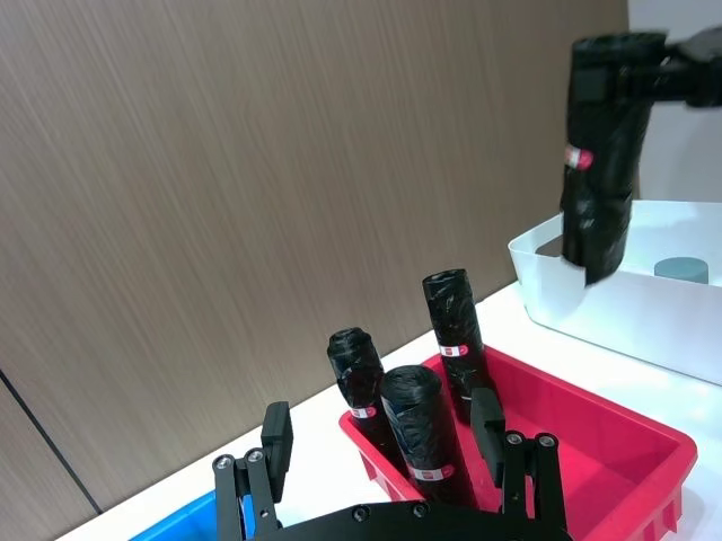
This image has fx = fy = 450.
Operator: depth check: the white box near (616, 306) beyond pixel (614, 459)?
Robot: Yes.
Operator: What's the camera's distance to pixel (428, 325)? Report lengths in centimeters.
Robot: 68.9
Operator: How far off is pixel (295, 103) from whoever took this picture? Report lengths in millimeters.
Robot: 535
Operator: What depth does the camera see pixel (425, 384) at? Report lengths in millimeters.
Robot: 300
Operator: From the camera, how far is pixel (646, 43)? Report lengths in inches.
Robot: 9.5
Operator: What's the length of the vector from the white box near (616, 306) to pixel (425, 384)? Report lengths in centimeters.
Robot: 29.3
